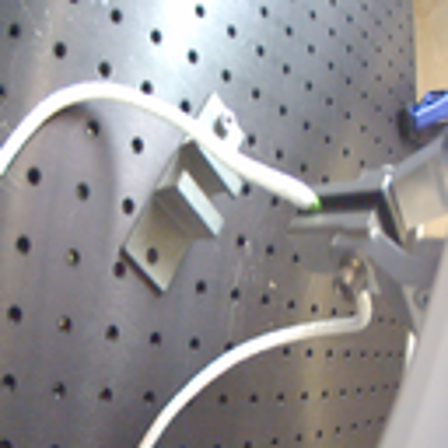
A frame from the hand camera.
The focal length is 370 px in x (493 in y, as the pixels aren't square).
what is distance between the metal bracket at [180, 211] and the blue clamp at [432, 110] 0.305 m
